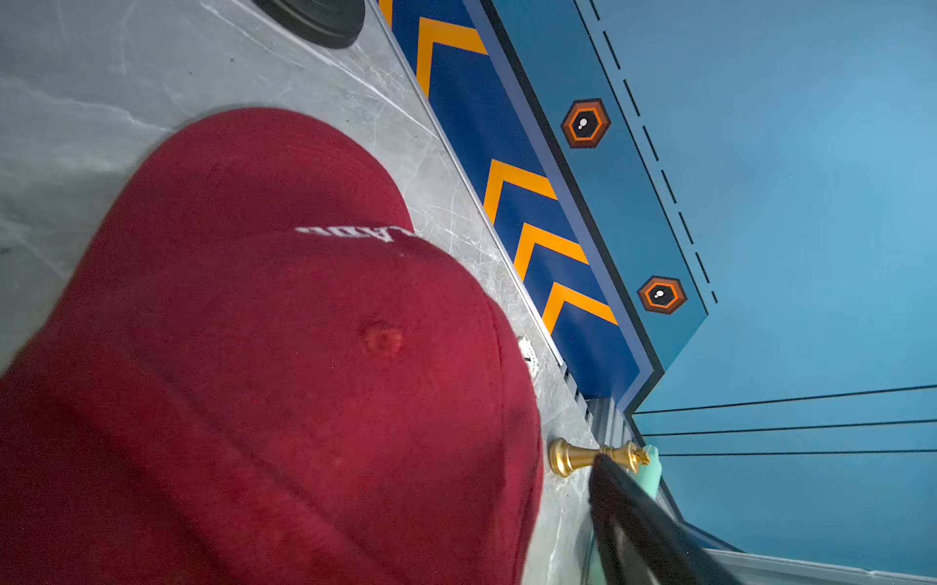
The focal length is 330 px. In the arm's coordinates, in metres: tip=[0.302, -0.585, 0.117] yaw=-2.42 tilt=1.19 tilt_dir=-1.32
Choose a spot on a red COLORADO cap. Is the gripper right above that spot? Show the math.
Red COLORADO cap: at (317, 472)
Where the gripper would land: (303, 477)
Gap right in the image ≈ -0.040 m (as if seen from straight overhead; perspective puts the point's pixel right of the landing spot)
Gap up in the image ≈ 0.000 m
Image right, in the arm's axes = (cos(yaw), sin(yaw)) = (cos(-2.42), sin(-2.42)) = (-0.751, -0.661)
Image up, in the arm's axes = (-sin(yaw), cos(yaw)) = (0.661, -0.751)
Move = gap right × image right + gap up × image up = -0.040 × (-0.751, -0.661) + 0.000 × (0.661, -0.751) = (0.030, 0.026) m
New position = tip + move = (0.302, -0.585) + (0.030, 0.026) = (0.332, -0.559) m
Distance to move = √(0.030² + 0.026²) = 0.040 m
Lined up (within 0.02 m)? 0.040 ≥ 0.02, so no
